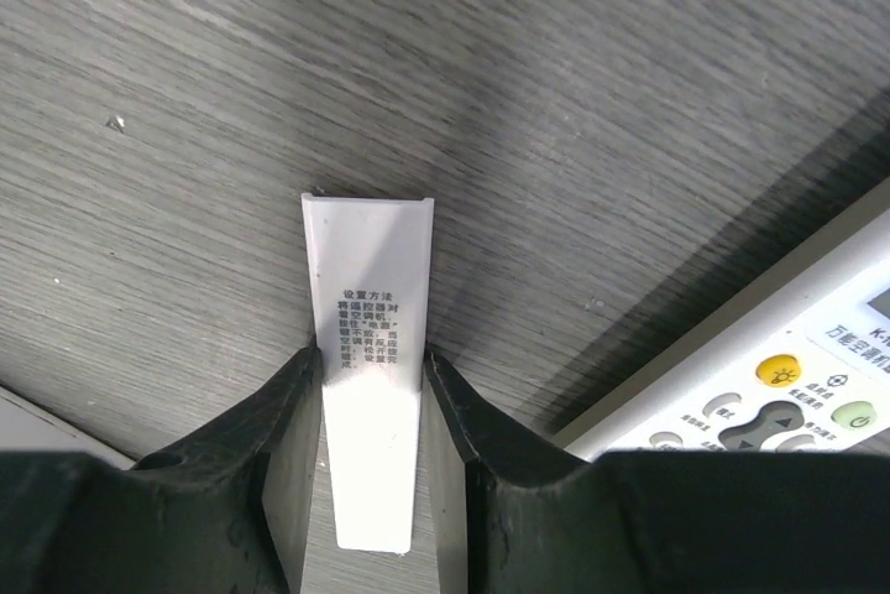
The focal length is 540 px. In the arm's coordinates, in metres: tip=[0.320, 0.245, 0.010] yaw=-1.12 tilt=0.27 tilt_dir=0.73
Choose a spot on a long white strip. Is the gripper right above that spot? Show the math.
Long white strip: pixel (366, 234)
Where the gripper would land: (371, 359)
Offset right in the image ≈ 0.000 m
Offset up in the image ≈ 0.041 m
Image right, in the arm's axes = (cos(yaw), sin(yaw)) = (cos(-1.12), sin(-1.12)) = (0.436, -0.900)
Image up, in the arm's axes = (-sin(yaw), cos(yaw)) = (0.900, 0.436)
Move = offset right * image right + offset up * image up = 0.000 * (0.436, -0.900) + 0.041 * (0.900, 0.436) = (0.037, 0.018) m
Goal = tip + move = (0.320, 0.245) + (0.037, 0.018) = (0.357, 0.263) m
Length of the move = sqrt(0.037^2 + 0.018^2) = 0.041 m
Lined up (within 0.02 m)? 0.041 >= 0.02, so no
